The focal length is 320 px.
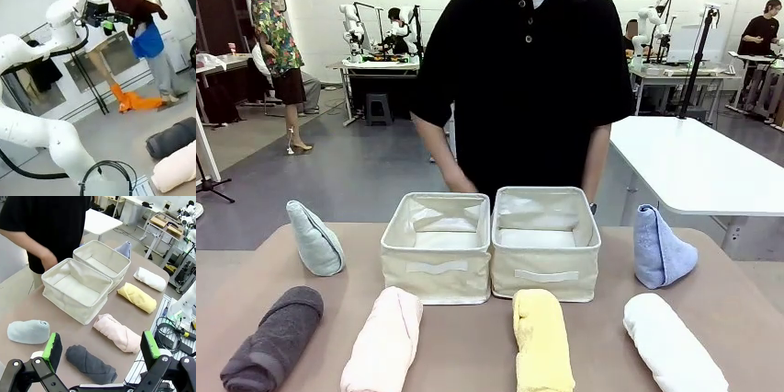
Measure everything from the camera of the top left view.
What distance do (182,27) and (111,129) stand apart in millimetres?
1925

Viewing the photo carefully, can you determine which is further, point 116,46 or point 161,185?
point 116,46

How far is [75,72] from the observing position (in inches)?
172.85

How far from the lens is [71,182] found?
311.1 cm

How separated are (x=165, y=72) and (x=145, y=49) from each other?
15.95 inches

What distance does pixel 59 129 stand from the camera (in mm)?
1064

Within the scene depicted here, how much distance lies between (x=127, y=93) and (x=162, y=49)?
77.7cm

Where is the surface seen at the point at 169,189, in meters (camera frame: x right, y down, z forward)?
(0.204, 0.266, 0.884)

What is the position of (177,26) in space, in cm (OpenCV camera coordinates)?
(112.0, -106.3, 450.8)

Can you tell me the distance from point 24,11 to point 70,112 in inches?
60.39

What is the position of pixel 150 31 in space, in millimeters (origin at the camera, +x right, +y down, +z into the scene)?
(542, -722, 3341)

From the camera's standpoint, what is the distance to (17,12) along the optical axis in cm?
413.6

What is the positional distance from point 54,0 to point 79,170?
3516 mm

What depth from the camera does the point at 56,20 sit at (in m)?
1.17

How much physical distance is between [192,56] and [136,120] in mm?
1266

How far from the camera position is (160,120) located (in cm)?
333.9

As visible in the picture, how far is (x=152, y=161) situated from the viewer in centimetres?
109.3

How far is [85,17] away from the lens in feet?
3.79

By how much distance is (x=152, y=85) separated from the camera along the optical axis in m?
4.38
